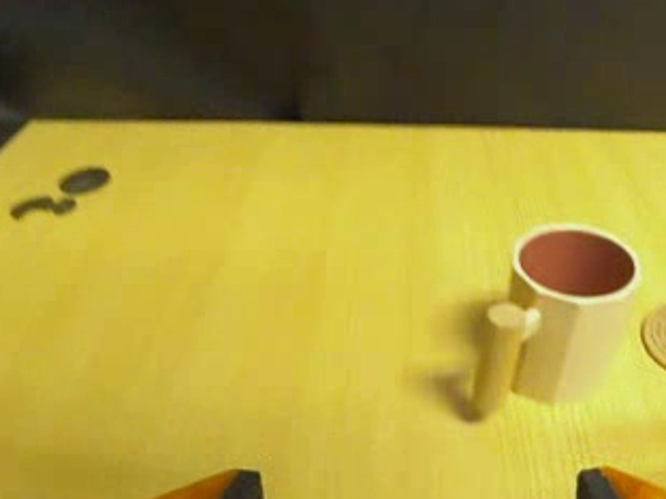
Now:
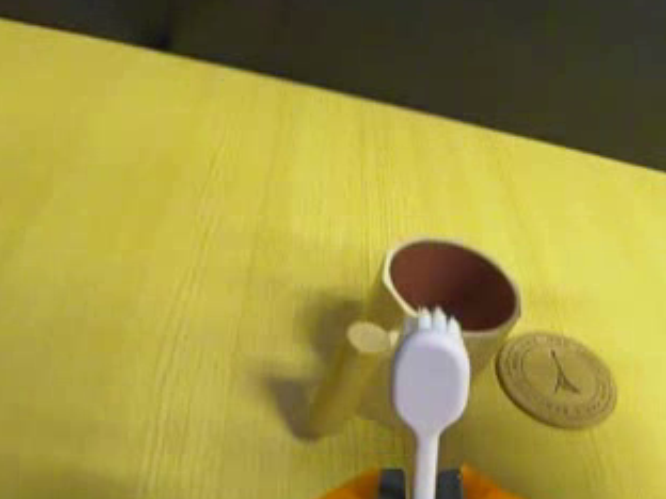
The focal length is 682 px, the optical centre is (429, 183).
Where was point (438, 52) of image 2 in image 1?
[539, 70]
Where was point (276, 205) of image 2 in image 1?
[425, 232]
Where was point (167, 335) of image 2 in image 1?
[347, 354]
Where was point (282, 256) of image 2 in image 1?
[433, 276]
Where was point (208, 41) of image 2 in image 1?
[332, 102]
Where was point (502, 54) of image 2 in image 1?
[597, 60]
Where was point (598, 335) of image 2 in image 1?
out of view
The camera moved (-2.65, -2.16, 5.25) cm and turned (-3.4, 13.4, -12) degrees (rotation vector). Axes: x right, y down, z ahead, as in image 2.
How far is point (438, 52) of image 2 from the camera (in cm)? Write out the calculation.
Same point in image 1: (539, 70)
Lens distortion: too large to triangulate
Estimated depth ≈ 62.3 cm
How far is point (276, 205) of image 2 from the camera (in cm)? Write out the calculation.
Same point in image 1: (425, 232)
Lens distortion: too large to triangulate
Estimated depth ≈ 50.7 cm
